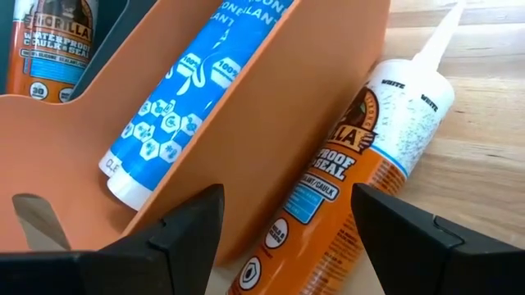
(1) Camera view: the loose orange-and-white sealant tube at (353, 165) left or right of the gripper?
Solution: right
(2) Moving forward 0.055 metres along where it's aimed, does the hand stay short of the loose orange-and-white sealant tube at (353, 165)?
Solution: nope
